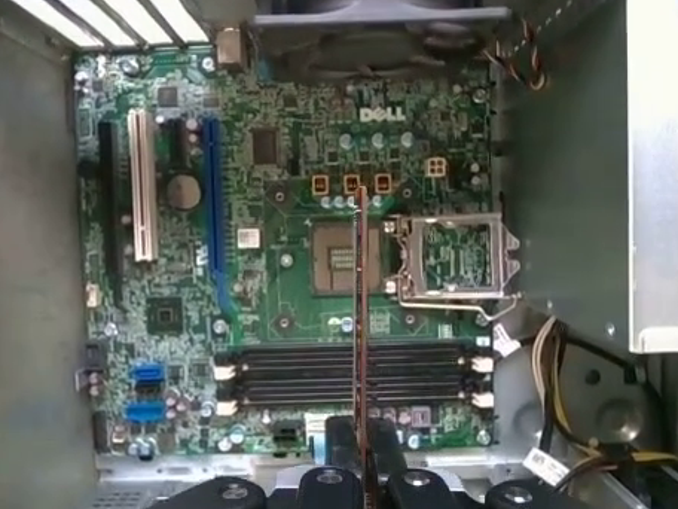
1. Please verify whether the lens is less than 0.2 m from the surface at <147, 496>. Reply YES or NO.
NO
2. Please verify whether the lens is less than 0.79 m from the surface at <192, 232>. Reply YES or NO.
YES
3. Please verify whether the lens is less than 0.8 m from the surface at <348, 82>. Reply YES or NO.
YES
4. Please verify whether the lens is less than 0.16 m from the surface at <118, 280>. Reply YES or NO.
NO
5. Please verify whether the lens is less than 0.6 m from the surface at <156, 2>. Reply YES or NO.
YES
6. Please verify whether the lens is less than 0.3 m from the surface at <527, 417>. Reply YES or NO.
NO
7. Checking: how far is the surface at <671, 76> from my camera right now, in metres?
0.205 m
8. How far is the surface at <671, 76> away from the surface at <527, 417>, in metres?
0.233 m
